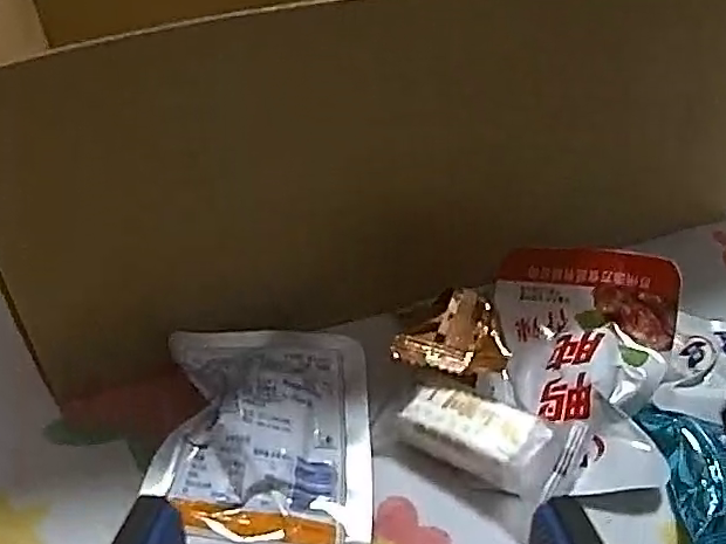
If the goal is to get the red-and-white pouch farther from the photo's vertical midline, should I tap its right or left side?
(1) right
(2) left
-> 2
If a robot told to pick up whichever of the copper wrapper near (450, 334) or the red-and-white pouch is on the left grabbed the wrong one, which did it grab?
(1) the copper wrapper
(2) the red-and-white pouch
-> 2
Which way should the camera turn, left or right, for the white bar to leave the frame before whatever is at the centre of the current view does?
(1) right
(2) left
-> 2
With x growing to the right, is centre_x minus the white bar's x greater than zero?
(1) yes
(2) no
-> 2
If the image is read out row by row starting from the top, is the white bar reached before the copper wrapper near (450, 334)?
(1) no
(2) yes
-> 1
